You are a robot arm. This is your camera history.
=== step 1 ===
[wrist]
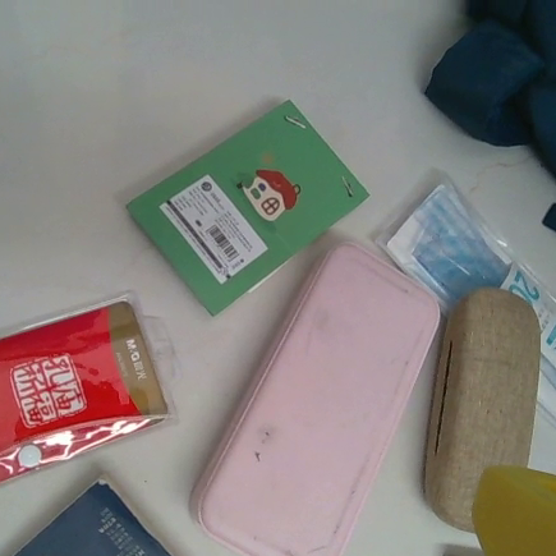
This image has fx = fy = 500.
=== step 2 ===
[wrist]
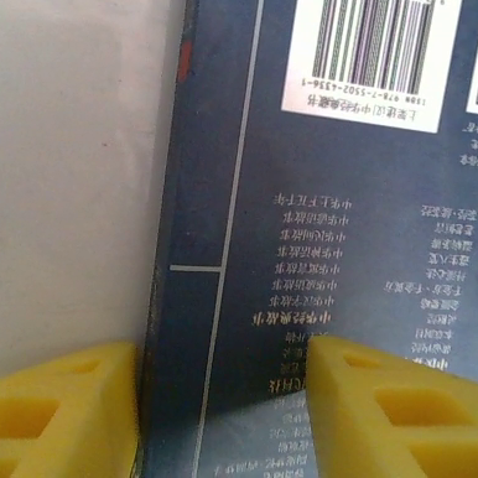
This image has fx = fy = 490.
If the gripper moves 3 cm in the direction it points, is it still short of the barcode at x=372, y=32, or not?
no

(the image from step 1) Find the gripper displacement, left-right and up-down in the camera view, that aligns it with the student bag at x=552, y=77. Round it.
24 cm right, then 7 cm up

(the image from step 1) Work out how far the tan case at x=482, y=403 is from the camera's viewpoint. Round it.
31 cm

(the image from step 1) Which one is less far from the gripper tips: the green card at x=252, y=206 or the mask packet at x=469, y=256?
the green card

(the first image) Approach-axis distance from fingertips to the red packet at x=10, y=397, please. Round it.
16 cm

